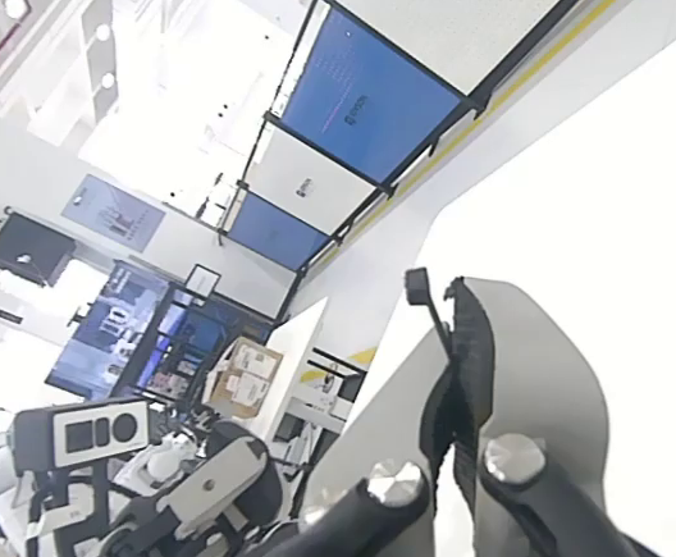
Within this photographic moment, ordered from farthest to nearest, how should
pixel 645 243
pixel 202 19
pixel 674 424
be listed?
1. pixel 202 19
2. pixel 645 243
3. pixel 674 424

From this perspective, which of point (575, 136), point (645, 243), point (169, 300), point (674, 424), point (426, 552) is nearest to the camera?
point (426, 552)

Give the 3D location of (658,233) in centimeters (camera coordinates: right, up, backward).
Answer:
(23.3, 3.4, -37.6)

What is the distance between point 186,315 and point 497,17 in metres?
2.819

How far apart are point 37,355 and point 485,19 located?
418.8 cm

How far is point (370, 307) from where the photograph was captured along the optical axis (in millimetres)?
3373

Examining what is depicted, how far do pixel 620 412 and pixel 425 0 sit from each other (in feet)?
8.738

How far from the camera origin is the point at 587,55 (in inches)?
86.42

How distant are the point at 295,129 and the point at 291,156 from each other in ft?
0.965

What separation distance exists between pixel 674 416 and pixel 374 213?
161.19 inches

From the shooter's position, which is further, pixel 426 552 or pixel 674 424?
pixel 674 424

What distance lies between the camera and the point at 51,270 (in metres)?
4.504

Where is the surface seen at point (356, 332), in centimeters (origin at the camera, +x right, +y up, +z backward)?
(14.3, -32.4, -340.5)

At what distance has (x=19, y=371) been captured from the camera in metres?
5.084

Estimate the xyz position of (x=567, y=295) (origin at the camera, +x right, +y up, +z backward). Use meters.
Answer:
(0.194, -0.014, -0.451)

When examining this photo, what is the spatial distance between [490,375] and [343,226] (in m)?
4.452

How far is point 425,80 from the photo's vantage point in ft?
10.129

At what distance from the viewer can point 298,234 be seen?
473.7 centimetres

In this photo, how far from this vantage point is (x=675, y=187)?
0.382 metres

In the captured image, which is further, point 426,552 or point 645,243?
point 645,243

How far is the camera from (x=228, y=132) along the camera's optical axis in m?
5.451

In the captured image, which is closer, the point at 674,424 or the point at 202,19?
the point at 674,424

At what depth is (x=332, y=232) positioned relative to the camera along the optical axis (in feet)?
15.232
